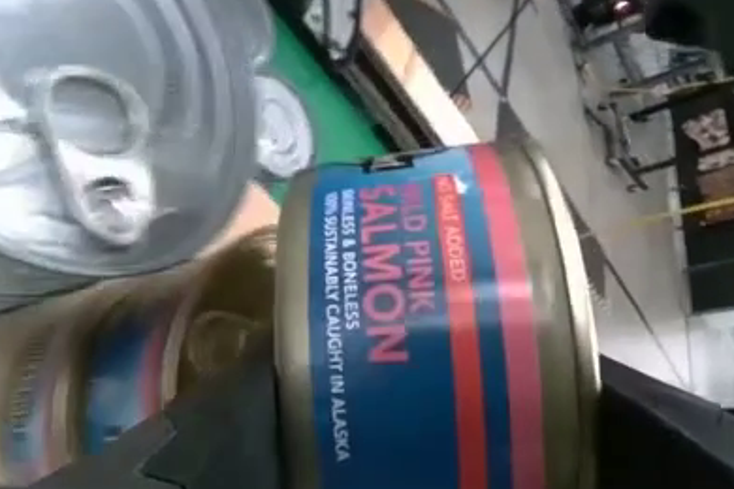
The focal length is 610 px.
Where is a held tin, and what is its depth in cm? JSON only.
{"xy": [437, 365], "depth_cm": 8.4}
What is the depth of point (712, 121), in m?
4.97
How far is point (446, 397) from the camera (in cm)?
8.3
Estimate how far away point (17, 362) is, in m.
0.17
